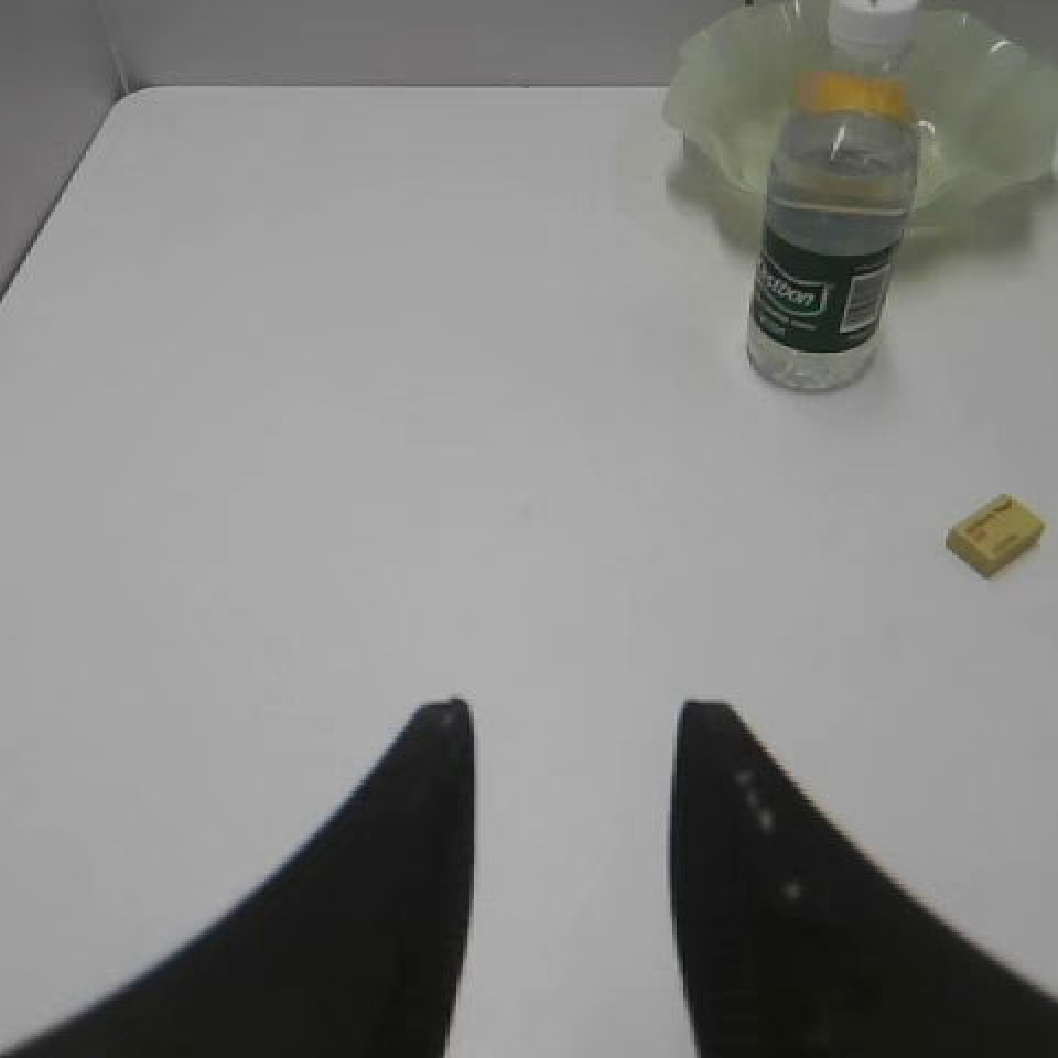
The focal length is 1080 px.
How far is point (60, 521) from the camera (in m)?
0.455
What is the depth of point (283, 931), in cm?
7.5
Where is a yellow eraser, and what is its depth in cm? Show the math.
Pixel: (995, 534)
Edges: (963, 557), (1028, 511)
Span in pixels = √((1028 - 963)² + (557 - 511)²) = 80 px
Physical span ≈ 3.3 cm
Distance from the camera = focal length · physical span / span in pixels = 1080 · 3.3 / 80 = 44.5 cm
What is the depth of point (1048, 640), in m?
0.408
